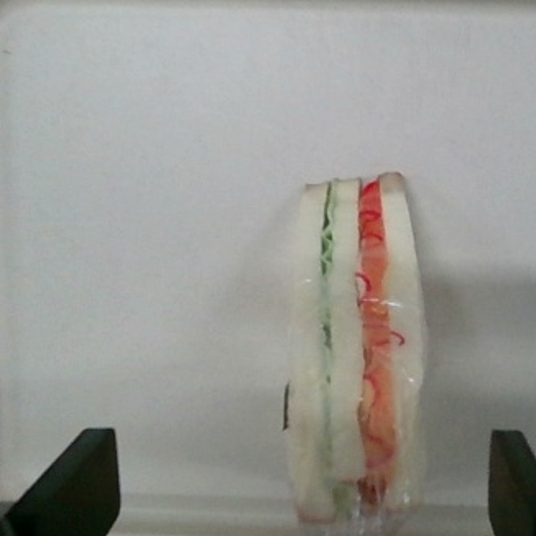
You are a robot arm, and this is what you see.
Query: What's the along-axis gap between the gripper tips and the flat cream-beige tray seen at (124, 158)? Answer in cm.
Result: 15.0 centimetres
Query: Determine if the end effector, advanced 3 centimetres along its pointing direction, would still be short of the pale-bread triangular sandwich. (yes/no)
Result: Yes
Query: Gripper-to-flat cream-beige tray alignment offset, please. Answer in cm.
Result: 9.7 centimetres left; 6.4 centimetres up
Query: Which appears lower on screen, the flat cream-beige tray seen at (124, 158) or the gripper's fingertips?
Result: The gripper's fingertips
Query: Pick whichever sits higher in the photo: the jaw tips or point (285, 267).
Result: Point (285, 267)
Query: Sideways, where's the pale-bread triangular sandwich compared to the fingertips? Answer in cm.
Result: 1.2 centimetres right
